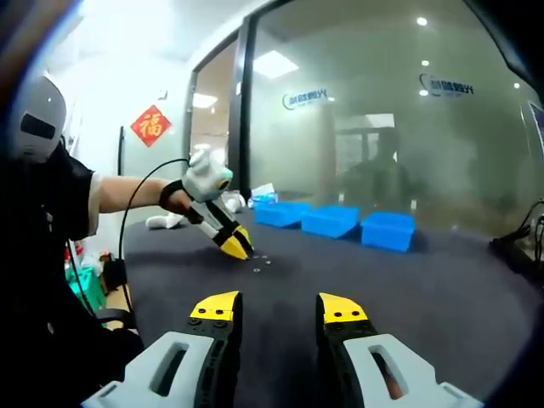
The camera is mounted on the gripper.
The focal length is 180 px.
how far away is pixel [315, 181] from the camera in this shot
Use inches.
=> 29.9 inches, roughly.
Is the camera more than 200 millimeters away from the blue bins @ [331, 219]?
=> Yes
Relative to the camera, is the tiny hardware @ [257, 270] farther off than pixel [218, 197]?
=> No
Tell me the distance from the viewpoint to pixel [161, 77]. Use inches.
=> Looks like 47.4 inches.
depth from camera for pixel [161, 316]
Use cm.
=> Its depth is about 14.6 centimeters.
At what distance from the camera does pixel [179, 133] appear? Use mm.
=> That's 1533 millimeters.
